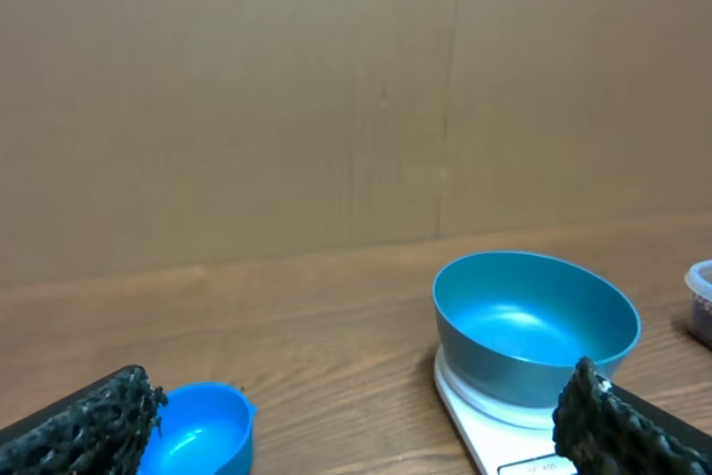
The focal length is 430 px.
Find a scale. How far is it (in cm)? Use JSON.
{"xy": [510, 446], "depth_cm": 32.6}
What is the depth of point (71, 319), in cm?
49.3
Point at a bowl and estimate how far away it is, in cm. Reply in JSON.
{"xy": [530, 314], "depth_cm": 43.4}
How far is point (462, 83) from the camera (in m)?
0.62
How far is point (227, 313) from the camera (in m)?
0.51
